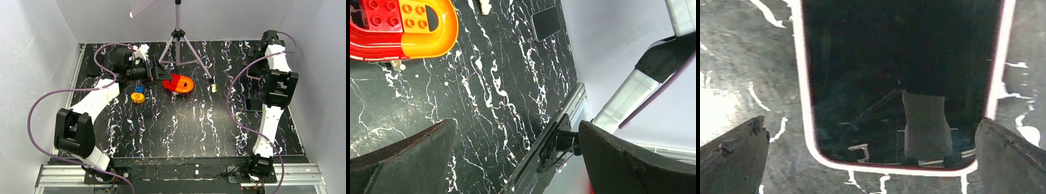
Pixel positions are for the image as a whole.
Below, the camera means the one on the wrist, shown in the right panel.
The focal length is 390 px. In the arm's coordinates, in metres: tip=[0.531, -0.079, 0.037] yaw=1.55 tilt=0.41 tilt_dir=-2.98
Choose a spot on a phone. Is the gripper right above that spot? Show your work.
Phone: pixel (903, 1)
Where the gripper would land: (871, 115)
Offset right in the picture ≈ 0.011 m
Offset up in the picture ≈ 0.046 m
Picture right, in the arm's axes = (cos(yaw), sin(yaw)) = (cos(1.55), sin(1.55)) = (0.021, 1.000)
Picture up, in the arm's axes = (-sin(yaw), cos(yaw)) = (-1.000, 0.021)
Move = offset right * picture right + offset up * picture up = 0.011 * (0.021, 1.000) + 0.046 * (-1.000, 0.021) = (-0.046, 0.012) m
New position = tip + move = (0.531, -0.079) + (-0.046, 0.012) = (0.485, -0.067) m
Distance to move = sqrt((-0.046)^2 + 0.012^2) = 0.048 m
Lined up (within 0.02 m)? 0.048 >= 0.02, so no
